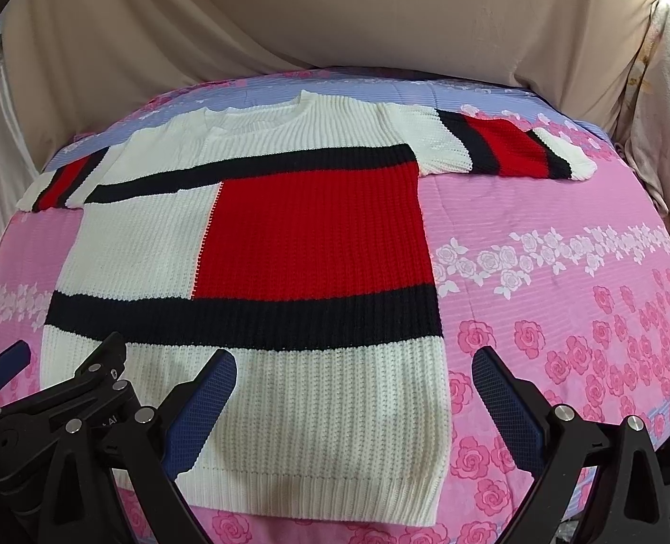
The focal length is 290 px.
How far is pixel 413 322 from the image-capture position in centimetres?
24.0

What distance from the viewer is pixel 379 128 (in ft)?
1.361

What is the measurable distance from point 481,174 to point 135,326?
0.462 m

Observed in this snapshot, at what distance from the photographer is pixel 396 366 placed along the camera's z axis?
8.85 inches

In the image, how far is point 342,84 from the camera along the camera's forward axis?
507 millimetres

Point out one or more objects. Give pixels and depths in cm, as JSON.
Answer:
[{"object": "bedspread", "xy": [567, 284], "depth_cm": 26.7}]

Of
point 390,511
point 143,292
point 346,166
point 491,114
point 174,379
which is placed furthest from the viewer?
point 491,114

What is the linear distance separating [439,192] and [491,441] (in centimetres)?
28.3

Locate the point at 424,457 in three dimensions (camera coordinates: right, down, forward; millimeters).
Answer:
(64, 138, 179)

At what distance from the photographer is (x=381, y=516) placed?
156 millimetres

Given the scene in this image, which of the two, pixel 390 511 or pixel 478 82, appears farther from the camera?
pixel 478 82

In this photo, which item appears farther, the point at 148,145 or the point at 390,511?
the point at 148,145

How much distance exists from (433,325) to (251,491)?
20.4 centimetres

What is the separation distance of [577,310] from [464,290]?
0.152m

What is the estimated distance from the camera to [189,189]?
0.334 m

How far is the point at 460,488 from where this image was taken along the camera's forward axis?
0.169 meters

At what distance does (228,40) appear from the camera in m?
0.459

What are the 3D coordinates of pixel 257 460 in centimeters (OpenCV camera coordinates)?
(-6.1, 14.3, 18.5)
